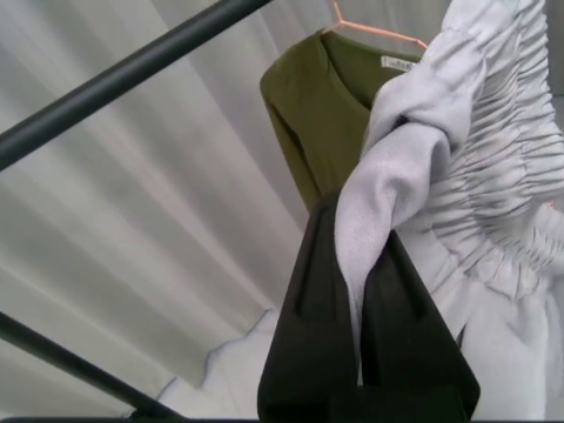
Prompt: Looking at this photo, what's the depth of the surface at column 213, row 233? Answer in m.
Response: 1.223 m.

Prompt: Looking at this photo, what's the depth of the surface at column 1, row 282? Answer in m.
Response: 1.026 m.

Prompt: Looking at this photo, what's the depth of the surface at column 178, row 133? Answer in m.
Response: 1.071 m.

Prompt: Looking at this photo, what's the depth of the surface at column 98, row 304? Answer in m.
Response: 1.183 m.

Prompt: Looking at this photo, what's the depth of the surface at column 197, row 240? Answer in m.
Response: 1.258 m.

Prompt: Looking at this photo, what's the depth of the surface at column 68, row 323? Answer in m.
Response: 1.177 m.

